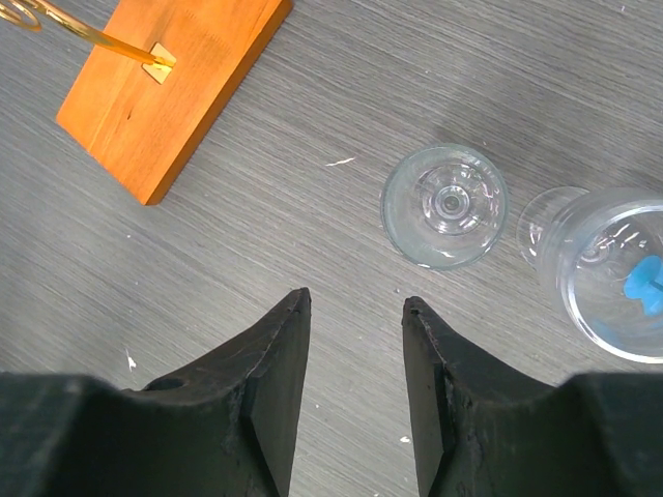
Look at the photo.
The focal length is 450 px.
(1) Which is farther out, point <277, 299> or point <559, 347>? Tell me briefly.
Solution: Point <277, 299> sits farther back.
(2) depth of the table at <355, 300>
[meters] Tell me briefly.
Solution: 0.376 m or so.
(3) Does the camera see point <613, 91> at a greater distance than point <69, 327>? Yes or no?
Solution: no
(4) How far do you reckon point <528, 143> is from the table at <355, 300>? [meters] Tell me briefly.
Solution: I get 0.182 m.
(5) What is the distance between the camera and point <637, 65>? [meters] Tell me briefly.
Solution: Estimated at 0.289 m.
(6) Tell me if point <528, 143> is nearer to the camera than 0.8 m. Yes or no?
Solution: yes
